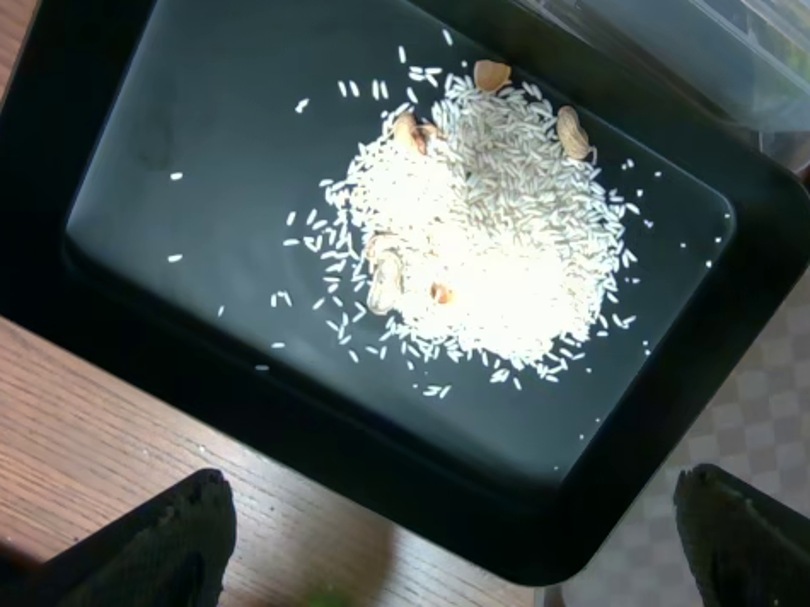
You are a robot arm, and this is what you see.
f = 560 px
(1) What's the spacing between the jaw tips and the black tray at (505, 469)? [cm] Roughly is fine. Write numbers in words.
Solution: seventeen centimetres
